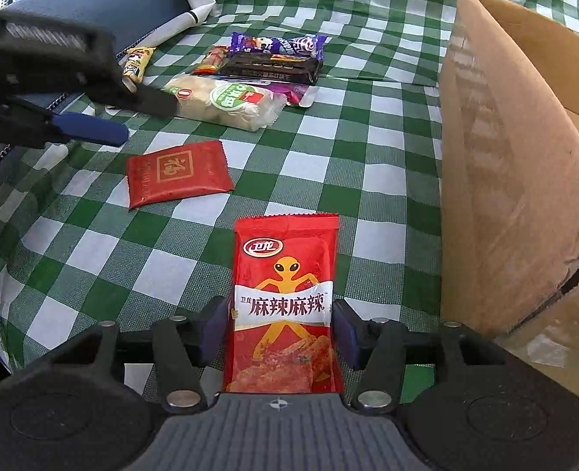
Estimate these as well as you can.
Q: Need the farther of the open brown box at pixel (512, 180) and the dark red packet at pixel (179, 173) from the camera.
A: The dark red packet.
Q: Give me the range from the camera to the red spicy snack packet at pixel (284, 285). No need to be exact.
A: 13 centimetres.
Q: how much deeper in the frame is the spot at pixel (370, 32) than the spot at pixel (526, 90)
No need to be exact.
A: 31 centimetres.
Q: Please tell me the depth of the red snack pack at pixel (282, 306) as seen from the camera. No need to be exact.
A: 12 centimetres.
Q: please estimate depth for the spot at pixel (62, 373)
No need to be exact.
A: 5 centimetres.
